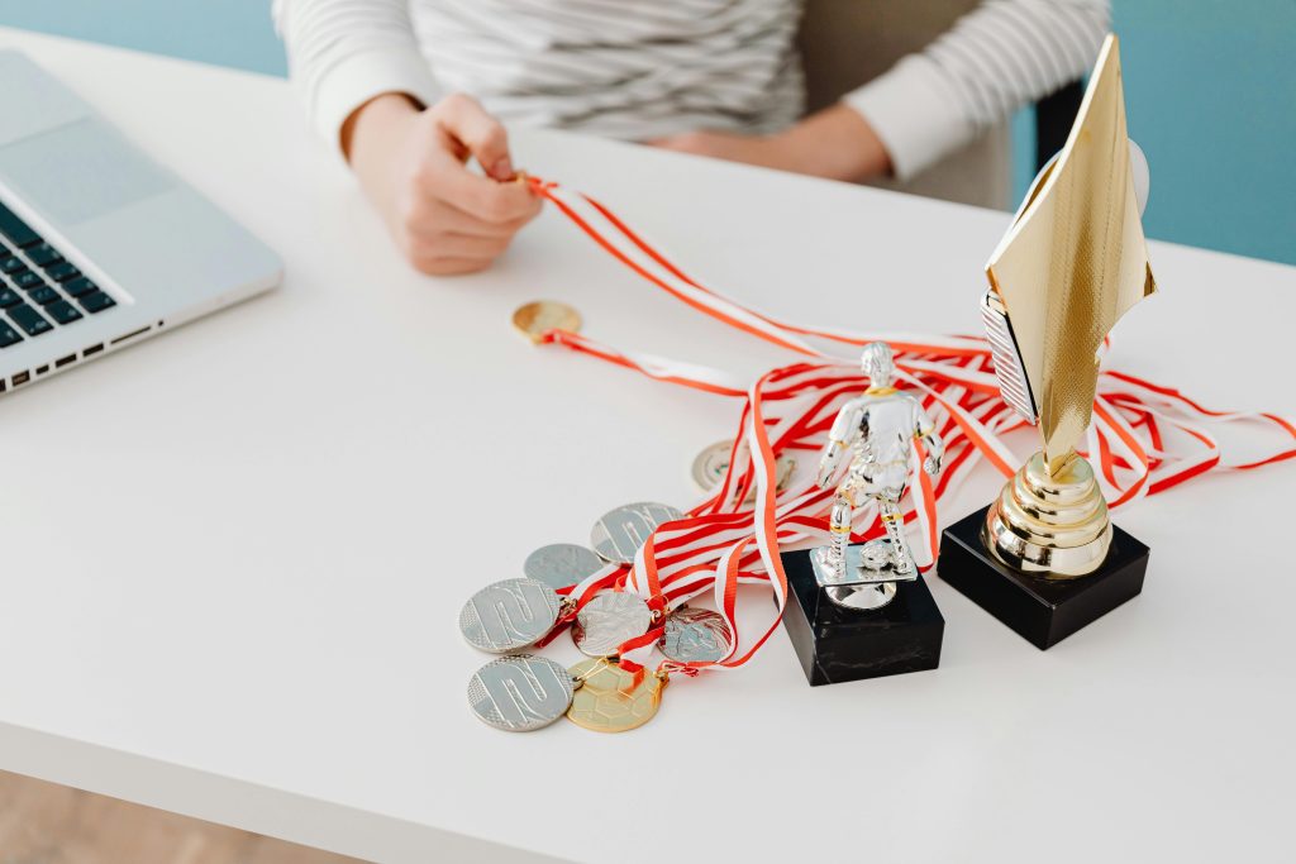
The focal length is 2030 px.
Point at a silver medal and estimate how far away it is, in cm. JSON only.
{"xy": [520, 692], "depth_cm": 96.7}
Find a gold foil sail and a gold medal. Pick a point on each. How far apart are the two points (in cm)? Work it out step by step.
Gold foil sail: pixel (1076, 261), depth: about 92.5 cm
Gold medal: pixel (613, 696), depth: about 97.0 cm
Difference across the image: about 29.4 cm
Depth difference = 97.0 - 92.5 = 4.5 cm
Distance = sqrt(difference across the image^2 + depth difference^2) = sqrt(29.4^2 + 4.5^2) = 29.7 cm
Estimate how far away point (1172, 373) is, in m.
1.17
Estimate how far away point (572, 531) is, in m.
1.06
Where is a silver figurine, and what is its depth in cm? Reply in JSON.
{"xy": [875, 480], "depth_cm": 93.3}
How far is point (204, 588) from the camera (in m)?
1.02
